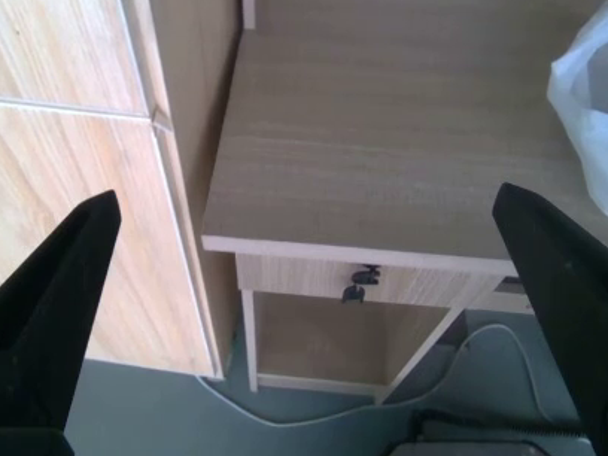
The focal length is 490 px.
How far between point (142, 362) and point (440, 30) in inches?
31.59

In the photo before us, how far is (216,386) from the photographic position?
1.078m

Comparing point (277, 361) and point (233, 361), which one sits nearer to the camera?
point (277, 361)

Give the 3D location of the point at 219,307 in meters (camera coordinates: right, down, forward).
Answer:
(-0.143, 0.133, 0.813)

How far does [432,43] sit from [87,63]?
0.460 meters

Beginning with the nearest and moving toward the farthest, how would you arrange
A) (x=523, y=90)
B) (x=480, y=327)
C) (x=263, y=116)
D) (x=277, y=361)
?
1. (x=263, y=116)
2. (x=523, y=90)
3. (x=277, y=361)
4. (x=480, y=327)

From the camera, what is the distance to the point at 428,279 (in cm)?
54.9

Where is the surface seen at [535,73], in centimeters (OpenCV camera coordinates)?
(28.4, -19.1, 64.3)

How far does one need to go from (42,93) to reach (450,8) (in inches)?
22.07

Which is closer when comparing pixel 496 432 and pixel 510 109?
pixel 510 109

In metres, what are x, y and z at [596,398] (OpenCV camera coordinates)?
(0.052, 0.031, 0.095)

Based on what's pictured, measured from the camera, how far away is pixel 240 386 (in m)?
1.082

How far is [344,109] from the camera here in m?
0.575

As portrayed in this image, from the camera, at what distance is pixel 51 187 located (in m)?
0.491

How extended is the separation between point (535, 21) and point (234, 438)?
0.915 meters

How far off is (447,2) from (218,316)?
1.923ft

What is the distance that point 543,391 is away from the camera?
1.143 m

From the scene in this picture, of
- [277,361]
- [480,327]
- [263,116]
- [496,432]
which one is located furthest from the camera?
[480,327]

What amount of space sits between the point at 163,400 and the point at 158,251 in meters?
0.598

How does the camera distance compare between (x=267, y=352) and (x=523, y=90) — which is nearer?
(x=523, y=90)

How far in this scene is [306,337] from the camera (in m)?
1.018

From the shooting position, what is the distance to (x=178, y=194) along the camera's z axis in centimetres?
50.1

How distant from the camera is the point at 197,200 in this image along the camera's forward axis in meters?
0.546
